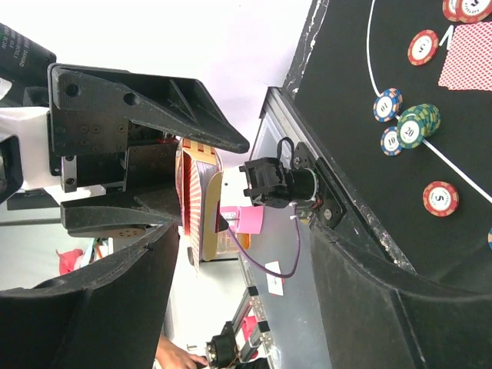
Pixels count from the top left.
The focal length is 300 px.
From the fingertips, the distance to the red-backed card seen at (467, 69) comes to 0.326m.
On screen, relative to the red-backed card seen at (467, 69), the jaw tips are lower.
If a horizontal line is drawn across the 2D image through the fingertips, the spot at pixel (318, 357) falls below it.
